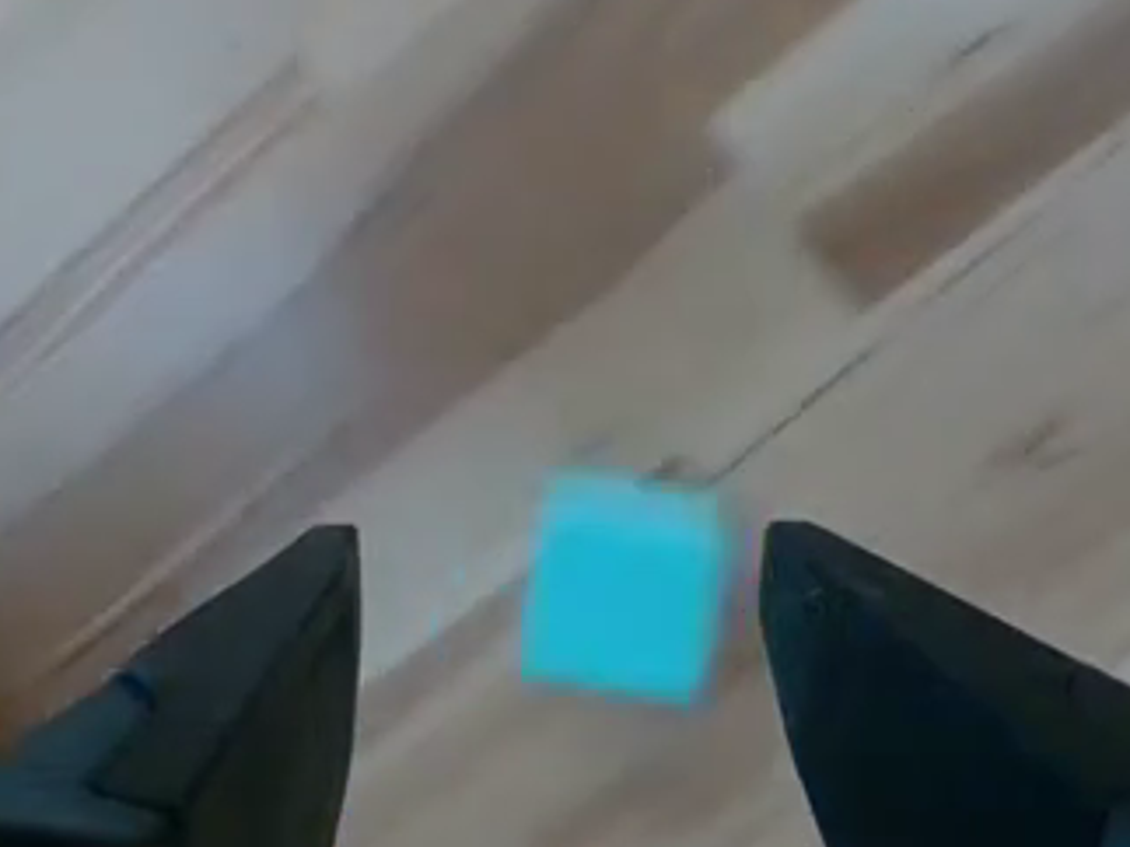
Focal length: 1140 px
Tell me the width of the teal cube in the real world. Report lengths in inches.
About 1.3 in.
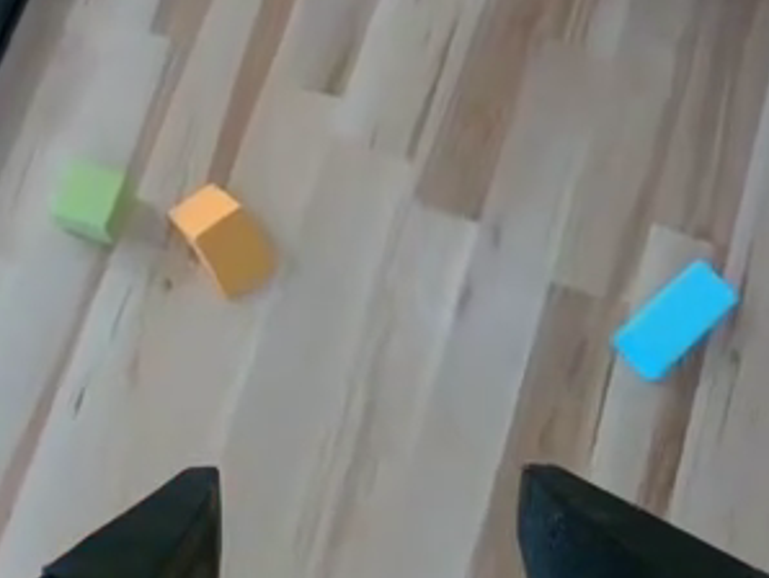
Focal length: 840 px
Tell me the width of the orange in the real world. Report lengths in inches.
About 1.4 in.
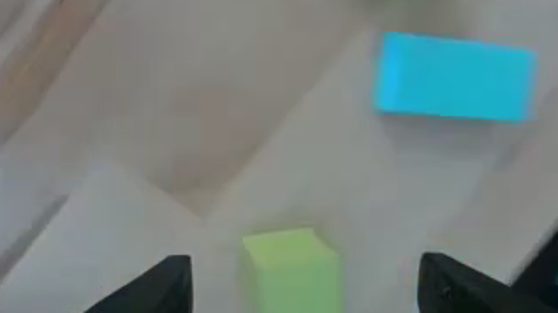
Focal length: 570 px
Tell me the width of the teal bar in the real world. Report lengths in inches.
About 1.1 in.
